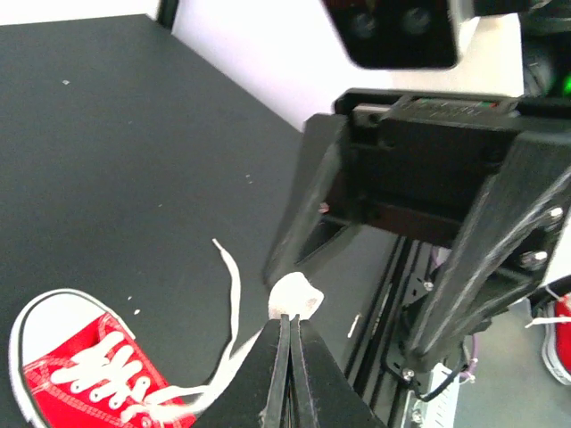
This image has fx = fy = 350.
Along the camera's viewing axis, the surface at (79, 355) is twenty-eight centimetres out.
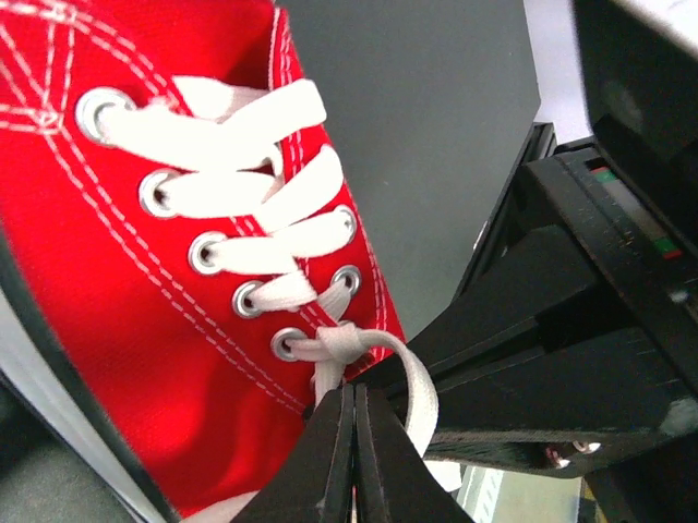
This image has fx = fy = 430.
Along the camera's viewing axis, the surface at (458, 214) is thirty-one centimetres out.
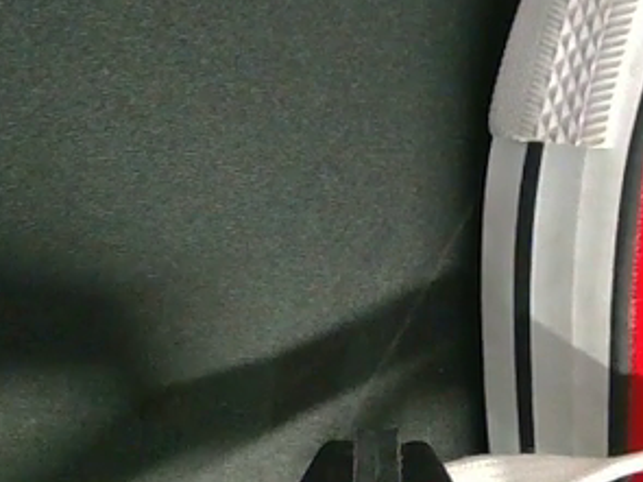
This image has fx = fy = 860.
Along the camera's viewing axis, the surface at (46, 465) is ten centimetres out.
